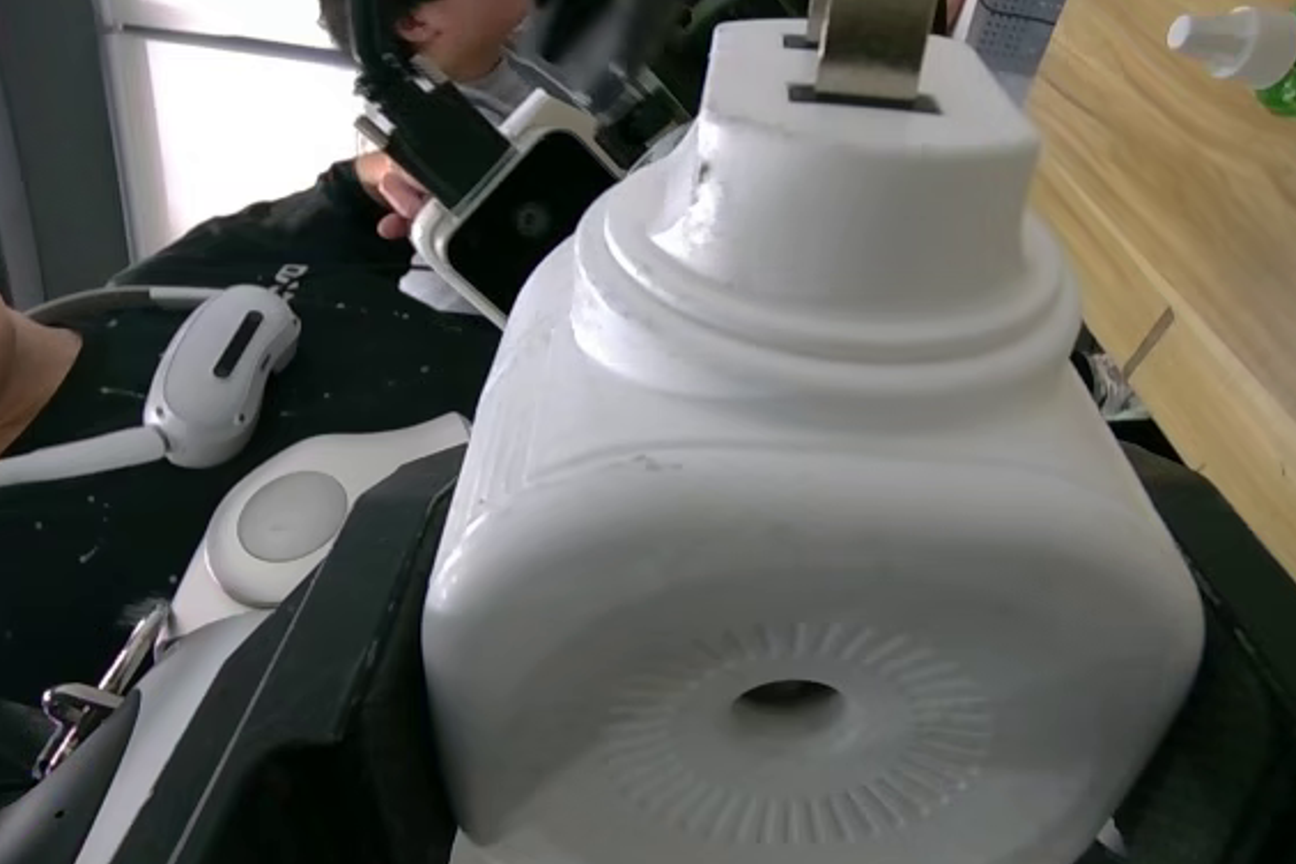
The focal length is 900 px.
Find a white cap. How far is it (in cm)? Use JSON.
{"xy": [1251, 44], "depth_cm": 34.1}
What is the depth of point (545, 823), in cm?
7.4
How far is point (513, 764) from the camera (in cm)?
6.9
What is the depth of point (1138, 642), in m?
0.062
